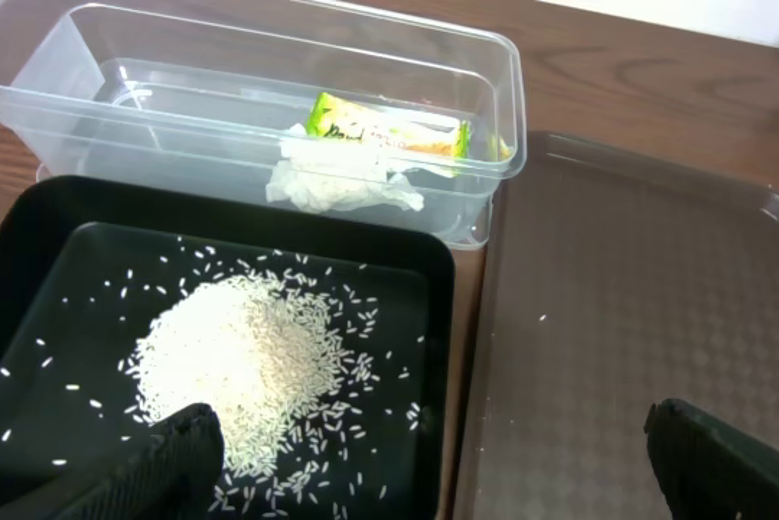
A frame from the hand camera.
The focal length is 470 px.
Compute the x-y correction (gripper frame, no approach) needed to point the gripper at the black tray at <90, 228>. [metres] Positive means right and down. (-0.235, 0.049)
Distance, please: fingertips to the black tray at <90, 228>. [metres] 0.330
